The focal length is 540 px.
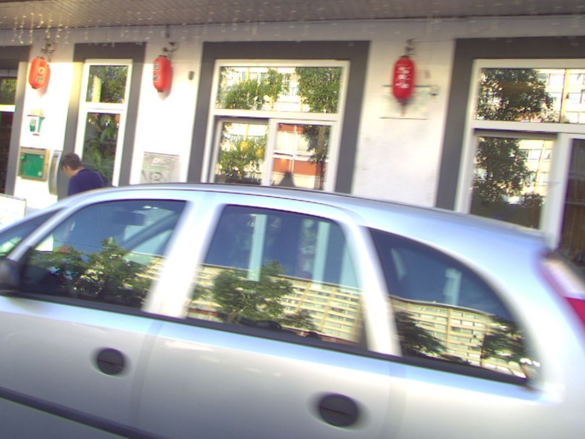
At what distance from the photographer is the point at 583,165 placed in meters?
10.3

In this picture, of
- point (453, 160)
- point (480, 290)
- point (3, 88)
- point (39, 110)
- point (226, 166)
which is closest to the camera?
point (480, 290)

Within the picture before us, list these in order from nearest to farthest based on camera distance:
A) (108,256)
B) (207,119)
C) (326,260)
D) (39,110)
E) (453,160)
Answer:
1. (326,260)
2. (108,256)
3. (453,160)
4. (207,119)
5. (39,110)

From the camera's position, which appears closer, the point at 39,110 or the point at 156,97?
the point at 156,97

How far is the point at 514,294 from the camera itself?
72.8 inches

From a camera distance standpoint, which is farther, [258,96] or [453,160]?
[258,96]

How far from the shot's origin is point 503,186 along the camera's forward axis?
1074cm

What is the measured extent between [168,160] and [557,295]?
19.3 feet

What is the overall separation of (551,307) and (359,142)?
455 cm

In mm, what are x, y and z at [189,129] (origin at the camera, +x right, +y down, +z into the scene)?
(-1372, -1146, 7017)

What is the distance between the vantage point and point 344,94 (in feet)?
20.8

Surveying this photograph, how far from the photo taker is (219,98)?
709 cm

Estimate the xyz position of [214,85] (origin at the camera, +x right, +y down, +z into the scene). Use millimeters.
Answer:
(-1007, -1659, 6845)

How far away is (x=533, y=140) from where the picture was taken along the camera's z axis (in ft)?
19.3

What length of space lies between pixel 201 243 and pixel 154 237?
155 cm

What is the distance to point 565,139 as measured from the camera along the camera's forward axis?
18.7 ft

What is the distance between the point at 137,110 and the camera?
7.16 metres

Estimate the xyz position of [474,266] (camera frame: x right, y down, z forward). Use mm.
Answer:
(596, 150, 1901)

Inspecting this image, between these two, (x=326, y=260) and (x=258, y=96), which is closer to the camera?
(x=326, y=260)

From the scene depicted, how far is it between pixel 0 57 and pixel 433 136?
6.65 meters

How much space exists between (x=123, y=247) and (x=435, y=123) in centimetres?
378

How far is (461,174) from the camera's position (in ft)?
19.3

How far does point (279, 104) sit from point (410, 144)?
3.81 m
